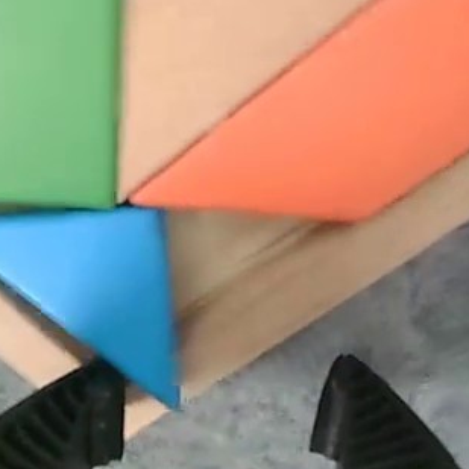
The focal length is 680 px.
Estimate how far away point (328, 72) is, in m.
0.099
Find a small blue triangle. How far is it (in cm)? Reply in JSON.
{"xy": [93, 267], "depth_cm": 11.5}
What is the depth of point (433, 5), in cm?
9.4
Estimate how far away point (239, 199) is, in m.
0.109
